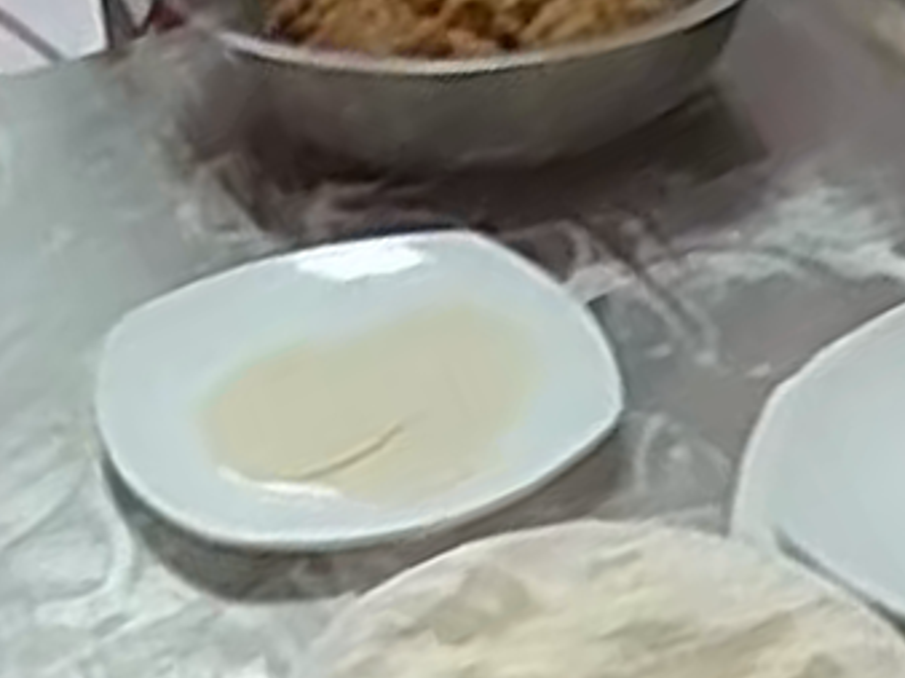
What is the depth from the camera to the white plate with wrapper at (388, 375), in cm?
76.4
